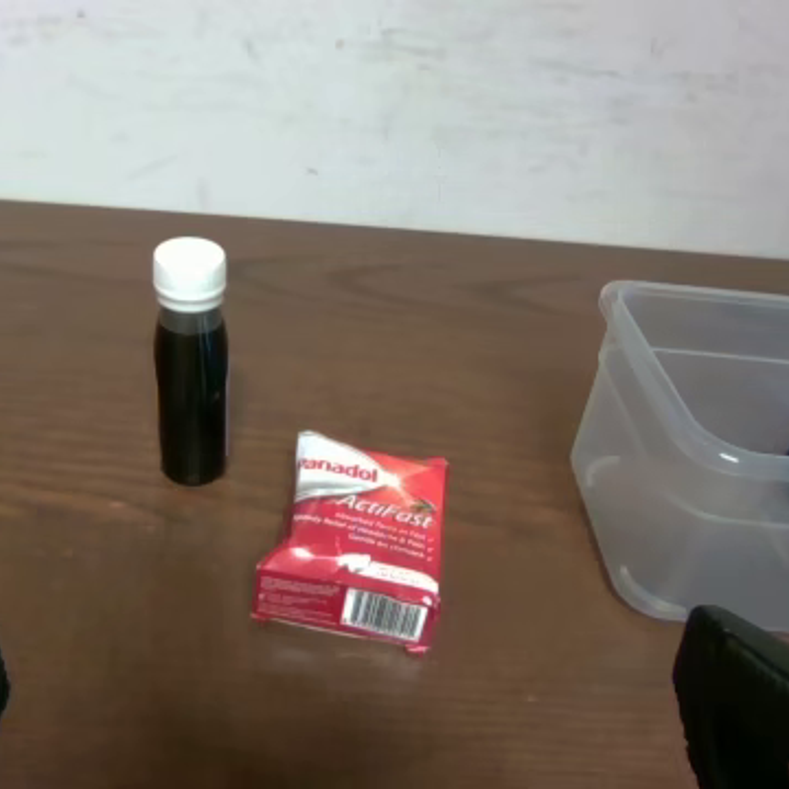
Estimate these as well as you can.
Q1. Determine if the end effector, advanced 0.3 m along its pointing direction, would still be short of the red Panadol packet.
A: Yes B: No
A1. B

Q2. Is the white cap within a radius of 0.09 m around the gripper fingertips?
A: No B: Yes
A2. A

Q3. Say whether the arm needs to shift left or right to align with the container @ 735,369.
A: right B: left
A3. A

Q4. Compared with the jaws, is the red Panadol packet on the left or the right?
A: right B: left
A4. A

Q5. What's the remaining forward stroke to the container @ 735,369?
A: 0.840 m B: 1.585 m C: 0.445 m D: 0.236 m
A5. D

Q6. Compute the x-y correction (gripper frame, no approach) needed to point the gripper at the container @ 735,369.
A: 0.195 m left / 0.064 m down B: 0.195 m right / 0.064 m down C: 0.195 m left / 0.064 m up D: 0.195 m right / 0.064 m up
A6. B

